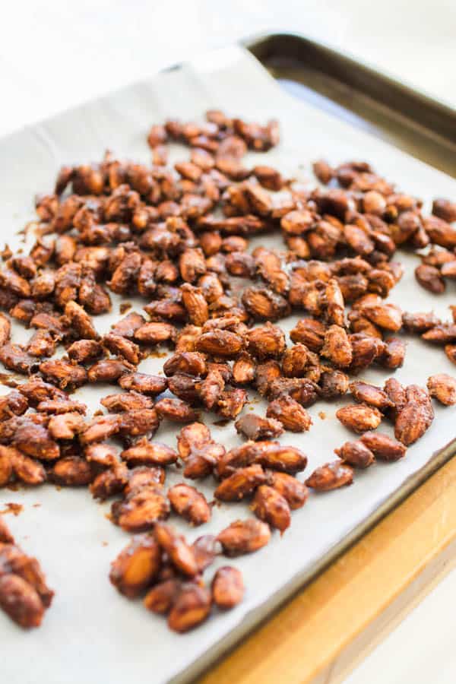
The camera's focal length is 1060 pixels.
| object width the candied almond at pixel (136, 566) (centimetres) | 1.5 |
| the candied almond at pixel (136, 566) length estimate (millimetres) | 23 |
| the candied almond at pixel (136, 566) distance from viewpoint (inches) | 14.7 |
